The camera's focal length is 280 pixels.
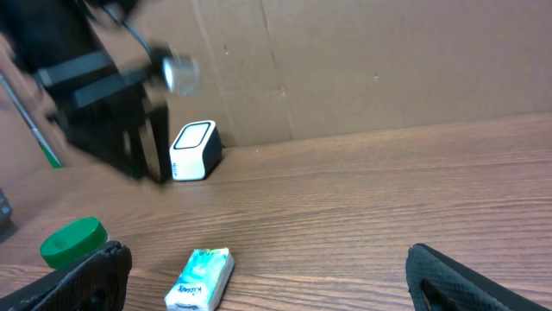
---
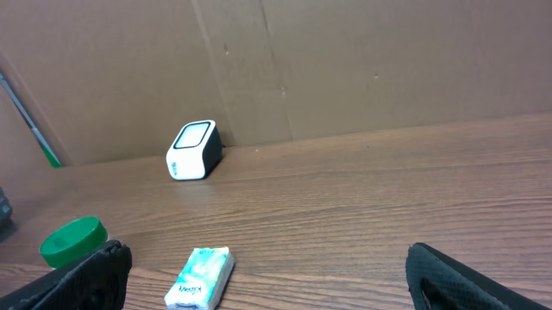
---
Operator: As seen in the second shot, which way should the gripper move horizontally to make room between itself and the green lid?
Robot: Right.
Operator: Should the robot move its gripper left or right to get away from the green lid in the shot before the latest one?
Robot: Right.
